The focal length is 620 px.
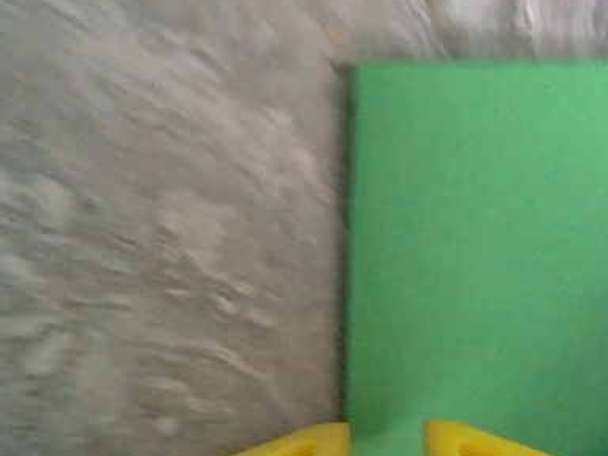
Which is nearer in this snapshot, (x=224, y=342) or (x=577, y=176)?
(x=224, y=342)

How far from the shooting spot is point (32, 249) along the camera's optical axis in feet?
0.224

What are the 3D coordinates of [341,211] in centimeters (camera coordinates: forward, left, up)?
(8.7, -0.5, 0.2)

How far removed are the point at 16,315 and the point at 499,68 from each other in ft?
0.242

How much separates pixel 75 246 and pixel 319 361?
0.038 m

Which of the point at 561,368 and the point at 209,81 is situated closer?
the point at 209,81

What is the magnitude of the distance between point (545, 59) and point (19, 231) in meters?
0.082

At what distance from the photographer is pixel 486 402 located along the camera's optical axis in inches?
4.45

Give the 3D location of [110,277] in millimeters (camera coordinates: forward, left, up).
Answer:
(73, 22, -6)

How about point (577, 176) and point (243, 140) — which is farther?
point (577, 176)

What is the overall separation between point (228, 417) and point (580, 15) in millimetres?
86

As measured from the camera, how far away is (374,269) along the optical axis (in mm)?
91

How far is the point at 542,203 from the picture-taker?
0.107 metres

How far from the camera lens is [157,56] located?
0.069 m

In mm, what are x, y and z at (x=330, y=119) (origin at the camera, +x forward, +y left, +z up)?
(82, -4, 14)

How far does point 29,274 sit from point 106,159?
1.5 centimetres

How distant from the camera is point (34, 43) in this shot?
0.063m

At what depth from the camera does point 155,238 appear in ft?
0.244

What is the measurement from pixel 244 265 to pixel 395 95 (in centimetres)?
3.1

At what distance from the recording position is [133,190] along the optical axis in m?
0.072

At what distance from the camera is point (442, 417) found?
0.108m
